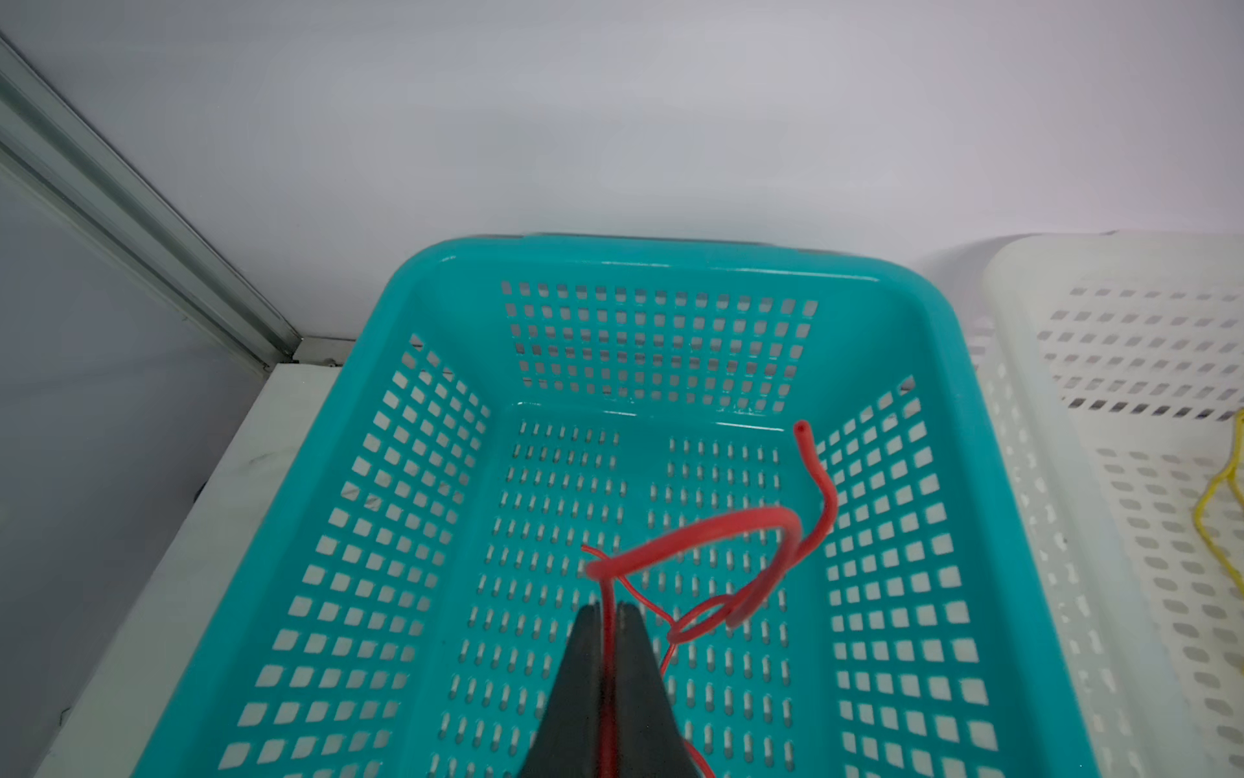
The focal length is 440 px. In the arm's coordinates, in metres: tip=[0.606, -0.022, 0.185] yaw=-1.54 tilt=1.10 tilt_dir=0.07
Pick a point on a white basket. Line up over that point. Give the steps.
White basket: at (1112, 365)
Going straight down, the gripper lands at: (631, 687)
Offset right in the image ≈ 0.261 m
Offset up in the image ≈ 0.125 m
Image right, in the arm's axes = (cos(yaw), sin(yaw)) = (cos(-1.54), sin(-1.54)) = (0.031, -1.000)
Image up, in the arm's axes = (-sin(yaw), cos(yaw)) = (1.000, 0.031)
Move = offset right · image right + offset up · image up = 0.261 · (0.031, -1.000) + 0.125 · (1.000, 0.031) = (0.133, -0.257) m
Goal = tip + move = (0.606, -0.022) + (0.133, -0.257) = (0.739, -0.279) m
Length of the move = √(0.133² + (-0.257)²) = 0.289 m
Already lined up (within 0.02 m)? 0.289 ≥ 0.02, so no
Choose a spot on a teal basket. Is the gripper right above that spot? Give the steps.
Teal basket: at (576, 390)
Going straight down, the gripper lands at: (631, 687)
Offset right in the image ≈ -0.027 m
Offset up in the image ≈ 0.148 m
Image right, in the arm's axes = (cos(yaw), sin(yaw)) = (cos(-1.54), sin(-1.54)) = (0.031, -1.000)
Image up, in the arm's axes = (-sin(yaw), cos(yaw)) = (1.000, 0.031)
Move = offset right · image right + offset up · image up = -0.027 · (0.031, -1.000) + 0.148 · (1.000, 0.031) = (0.147, 0.032) m
Goal = tip + move = (0.606, -0.022) + (0.147, 0.032) = (0.753, 0.010) m
Length of the move = √(0.147² + 0.032²) = 0.150 m
Lined up (within 0.02 m)? 0.150 ≥ 0.02, so no
